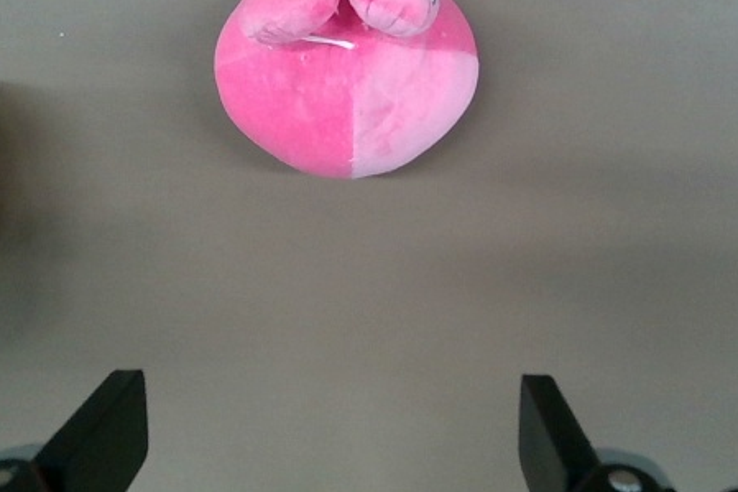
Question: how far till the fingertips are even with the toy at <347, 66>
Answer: around 237 mm

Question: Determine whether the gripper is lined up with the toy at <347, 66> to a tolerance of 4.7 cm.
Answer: nope

